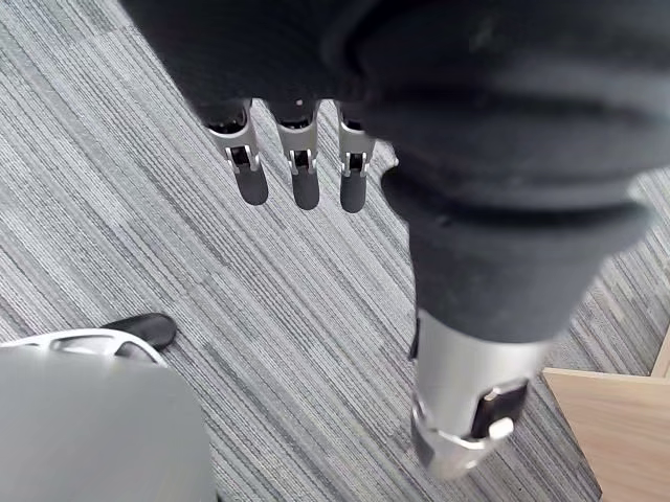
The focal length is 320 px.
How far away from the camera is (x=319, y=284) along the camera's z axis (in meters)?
0.621

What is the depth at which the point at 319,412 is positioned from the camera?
1.897 feet

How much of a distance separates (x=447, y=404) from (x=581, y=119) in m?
0.075

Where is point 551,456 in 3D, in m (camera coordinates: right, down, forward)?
(0.510, 0.486, 0.781)

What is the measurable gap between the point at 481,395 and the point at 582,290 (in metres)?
0.028

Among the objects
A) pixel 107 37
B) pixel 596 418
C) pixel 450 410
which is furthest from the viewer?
pixel 596 418

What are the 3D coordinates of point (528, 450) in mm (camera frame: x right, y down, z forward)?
(438, 454, 755)

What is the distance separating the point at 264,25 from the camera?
4.5cm

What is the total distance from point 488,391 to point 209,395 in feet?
1.822

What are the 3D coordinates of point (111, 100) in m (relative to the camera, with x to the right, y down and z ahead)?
(-0.392, -0.267, 0.535)

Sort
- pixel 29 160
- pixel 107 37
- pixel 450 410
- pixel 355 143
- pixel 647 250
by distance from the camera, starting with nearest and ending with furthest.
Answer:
pixel 450 410 < pixel 355 143 < pixel 29 160 < pixel 107 37 < pixel 647 250

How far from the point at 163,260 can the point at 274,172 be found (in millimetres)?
258

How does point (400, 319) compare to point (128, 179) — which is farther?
point (400, 319)

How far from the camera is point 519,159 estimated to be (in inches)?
1.50

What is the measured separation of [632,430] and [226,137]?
90.9 cm

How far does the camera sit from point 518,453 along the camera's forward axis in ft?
2.429

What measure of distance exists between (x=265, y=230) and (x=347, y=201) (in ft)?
1.482

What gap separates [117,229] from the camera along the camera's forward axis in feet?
1.665

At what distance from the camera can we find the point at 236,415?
0.525m

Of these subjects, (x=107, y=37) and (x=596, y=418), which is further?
(x=596, y=418)

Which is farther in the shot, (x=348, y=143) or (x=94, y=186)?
(x=94, y=186)

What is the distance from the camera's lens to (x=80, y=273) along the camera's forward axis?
480 mm

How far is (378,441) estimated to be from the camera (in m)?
0.611
